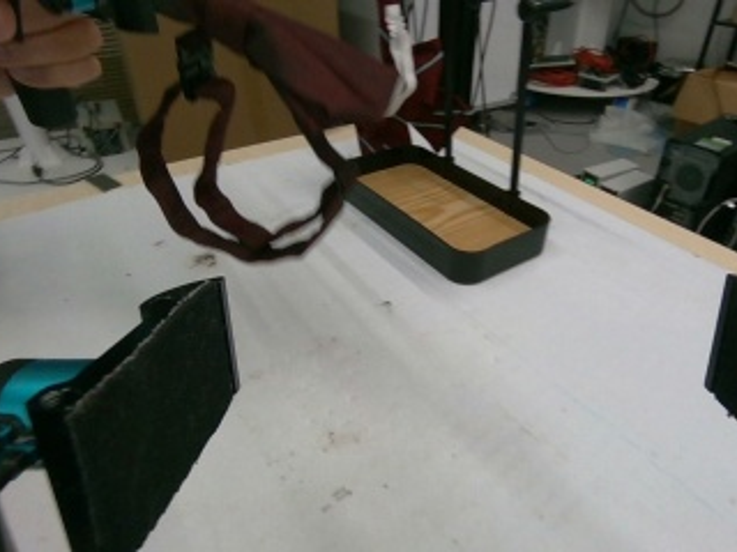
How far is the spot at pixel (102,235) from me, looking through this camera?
0.453 meters
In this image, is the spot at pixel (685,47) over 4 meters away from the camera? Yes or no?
No
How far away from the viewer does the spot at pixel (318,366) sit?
0.311 meters
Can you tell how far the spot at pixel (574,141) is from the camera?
2.339 meters
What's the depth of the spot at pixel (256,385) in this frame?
0.301 meters
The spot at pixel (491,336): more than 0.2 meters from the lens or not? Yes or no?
Yes
